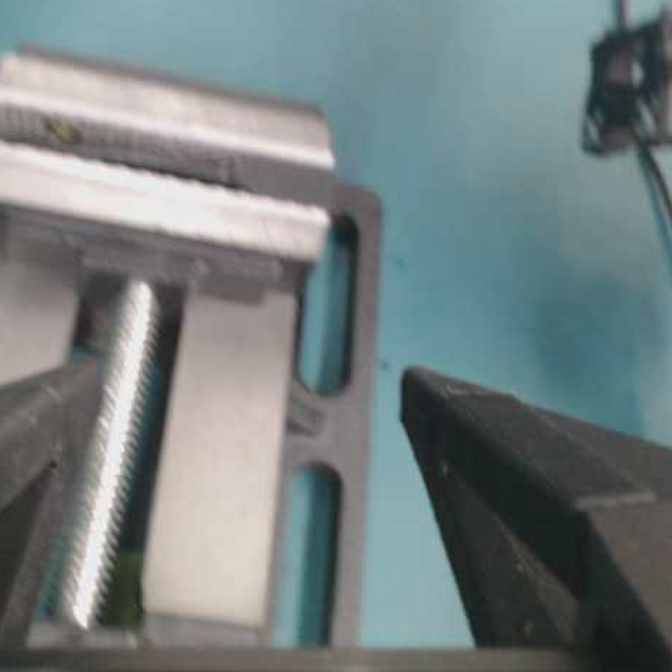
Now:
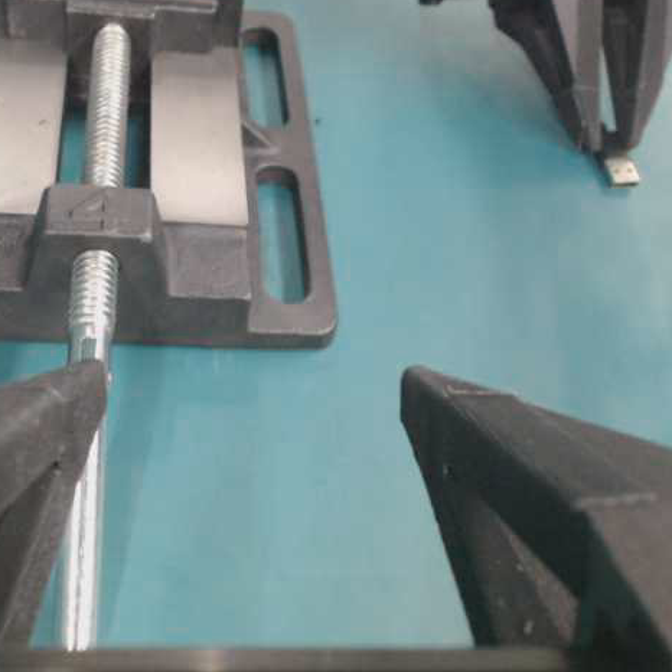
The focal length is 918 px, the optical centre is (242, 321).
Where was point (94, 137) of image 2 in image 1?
[84, 506]
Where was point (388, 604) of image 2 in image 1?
out of view
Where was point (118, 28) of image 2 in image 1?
[146, 291]
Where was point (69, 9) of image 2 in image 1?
[86, 260]
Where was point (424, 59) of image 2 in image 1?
[534, 268]
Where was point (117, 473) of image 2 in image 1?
out of view
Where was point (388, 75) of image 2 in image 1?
[485, 294]
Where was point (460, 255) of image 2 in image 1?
hidden
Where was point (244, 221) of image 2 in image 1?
[259, 618]
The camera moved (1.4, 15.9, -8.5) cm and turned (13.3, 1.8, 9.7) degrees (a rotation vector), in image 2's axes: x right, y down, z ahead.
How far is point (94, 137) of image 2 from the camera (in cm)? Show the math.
Same point in image 1: (84, 506)
Lens distortion: small
Corrected for the turn = (84, 506) rotated by (-13.3, -1.8, -9.7) degrees = (95, 774)
Disparity in y = 774 - 137 = 637 px
Pixels from centre = 774 - 321 = 453 px
Depth = (focal length * move down - pixels from centre * move ahead) / disparity = (918 * 15.9 - 453 * (-8.5)) / 637 = (14596.2 - (-3850.5)) / 637 = 18446.7 / 637 = 29.0 cm
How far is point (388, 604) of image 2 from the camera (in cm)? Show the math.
Same point in image 1: out of view, so can't triangulate
Depth ~ 25.1 cm
